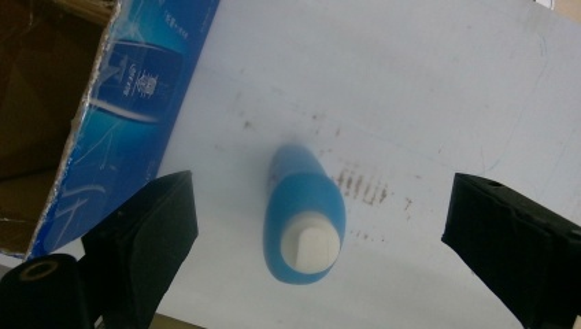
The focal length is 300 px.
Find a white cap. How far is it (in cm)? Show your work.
Location: (311, 241)
Endpoints: (297, 271), (324, 217)
Span in pixels = sqrt((324 - 297)^2 + (271 - 217)^2) = 60 px
Physical span ≈ 3.3 cm
Distance from the camera = focal length * physical span / span in pixels = 300 * 3.3 / 60 = 16.5 cm
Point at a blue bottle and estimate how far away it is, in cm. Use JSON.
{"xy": [306, 210], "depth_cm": 16.8}
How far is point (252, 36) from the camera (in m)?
0.32
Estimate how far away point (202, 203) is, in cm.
34.7
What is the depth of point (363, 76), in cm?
33.5
